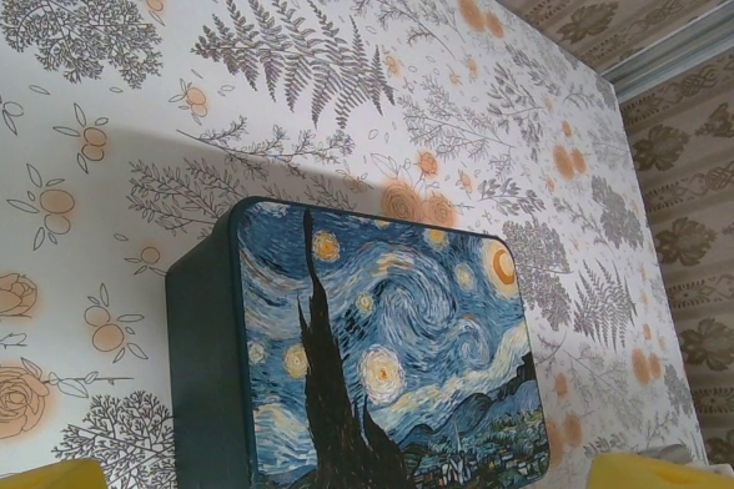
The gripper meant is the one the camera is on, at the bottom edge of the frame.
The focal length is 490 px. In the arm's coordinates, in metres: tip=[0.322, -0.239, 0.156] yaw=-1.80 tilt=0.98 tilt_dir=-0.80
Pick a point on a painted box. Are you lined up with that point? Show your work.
Painted box: pixel (355, 392)
Spot straight below the gripper: (132, 472)
Gap right in the image: about 0.055 m
Gap up in the image: about 0.028 m
Image right, in the arm's axes = (cos(yaw), sin(yaw)) = (cos(-1.80), sin(-1.80)) = (-0.227, -0.974)
Image up, in the arm's axes = (-sin(yaw), cos(yaw)) = (0.974, -0.227)
Move = gap right * image right + gap up * image up = 0.055 * (-0.227, -0.974) + 0.028 * (0.974, -0.227) = (0.015, -0.060) m
New position = tip + move = (0.322, -0.239) + (0.015, -0.060) = (0.337, -0.299) m
Length of the move = sqrt(0.015^2 + (-0.060)^2) = 0.062 m
Lined up (within 0.02 m)? 0.062 >= 0.02, so no
